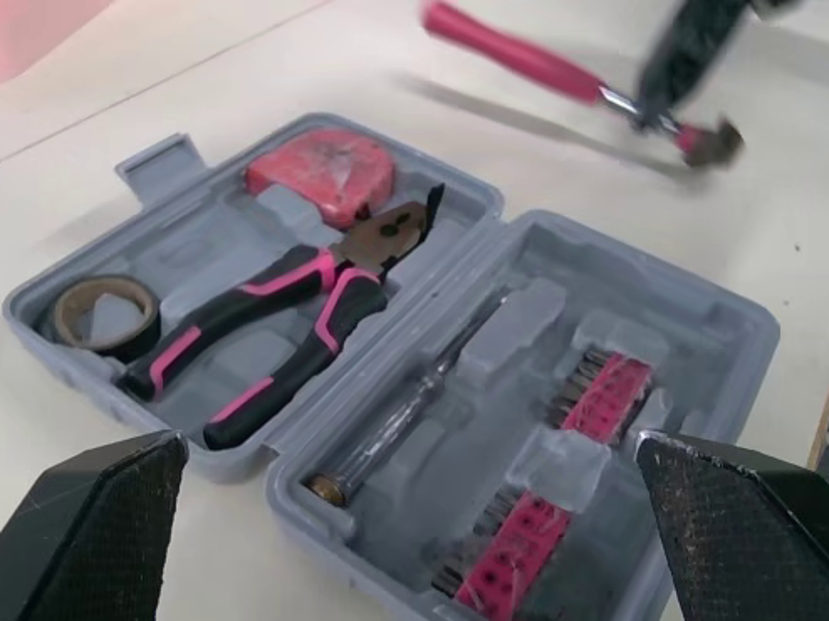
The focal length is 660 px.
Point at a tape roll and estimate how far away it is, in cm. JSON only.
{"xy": [76, 301], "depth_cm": 26.0}
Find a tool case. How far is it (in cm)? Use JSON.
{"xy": [579, 289], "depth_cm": 28.8}
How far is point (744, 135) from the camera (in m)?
0.400
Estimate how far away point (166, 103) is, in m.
0.374
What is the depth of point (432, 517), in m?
0.219
